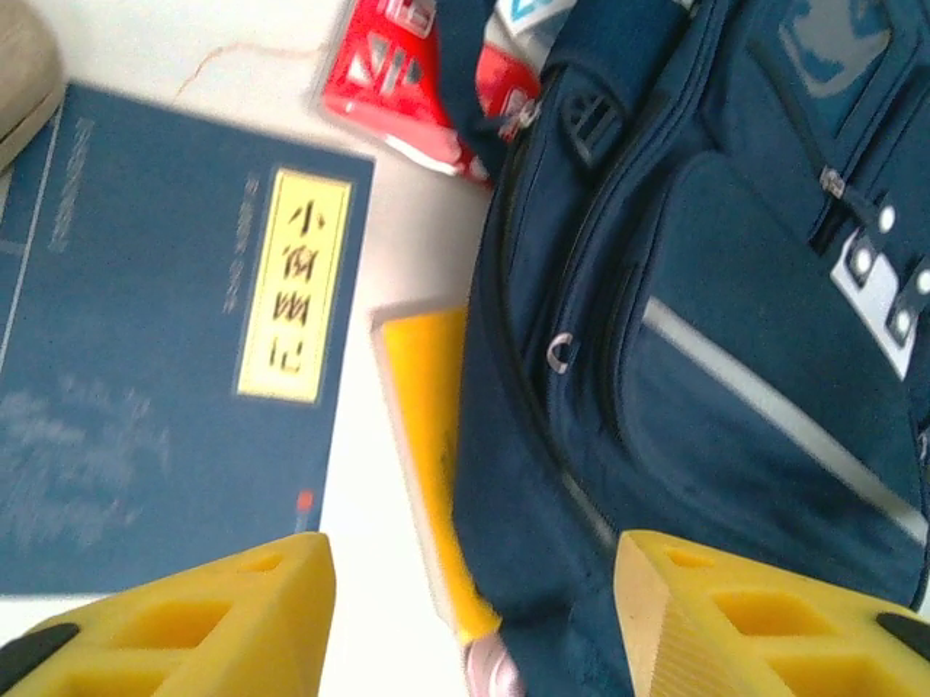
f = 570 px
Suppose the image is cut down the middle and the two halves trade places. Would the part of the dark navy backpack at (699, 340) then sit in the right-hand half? no
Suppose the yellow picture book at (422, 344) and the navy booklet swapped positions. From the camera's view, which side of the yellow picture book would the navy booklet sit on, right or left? right
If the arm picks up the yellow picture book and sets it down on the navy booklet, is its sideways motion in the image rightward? no
